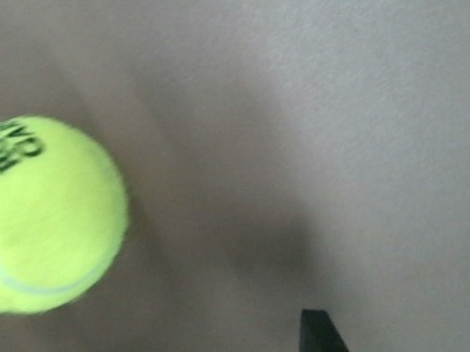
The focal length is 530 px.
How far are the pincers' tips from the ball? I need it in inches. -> 2.1
